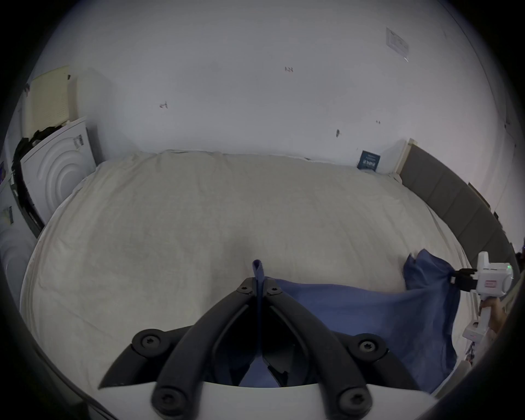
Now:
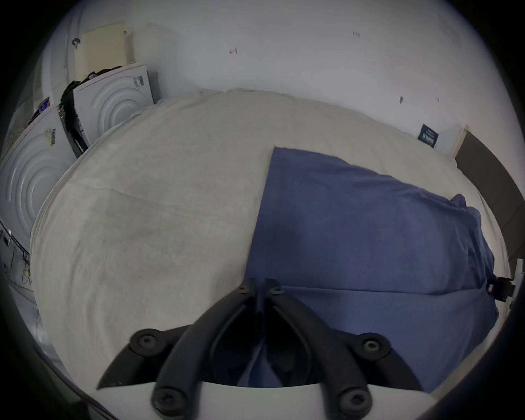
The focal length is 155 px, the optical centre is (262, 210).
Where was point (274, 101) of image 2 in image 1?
[200, 174]
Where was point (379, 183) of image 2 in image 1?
hidden
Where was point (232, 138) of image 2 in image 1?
[155, 264]
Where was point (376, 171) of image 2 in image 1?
[281, 278]
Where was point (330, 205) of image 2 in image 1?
hidden
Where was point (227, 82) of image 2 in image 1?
[161, 139]
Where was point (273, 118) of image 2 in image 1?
[191, 219]
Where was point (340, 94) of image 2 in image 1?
[273, 140]
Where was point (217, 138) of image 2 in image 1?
[145, 264]
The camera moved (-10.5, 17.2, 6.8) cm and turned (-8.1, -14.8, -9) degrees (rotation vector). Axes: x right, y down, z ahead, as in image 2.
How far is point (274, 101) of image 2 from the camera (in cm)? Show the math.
Match in image 1: (200, 174)
Lens distortion: too large to triangulate
Estimated depth ≈ 48.9 cm
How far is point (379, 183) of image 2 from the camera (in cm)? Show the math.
Match in image 1: hidden, so can't triangulate
Estimated depth ≈ 19.4 cm
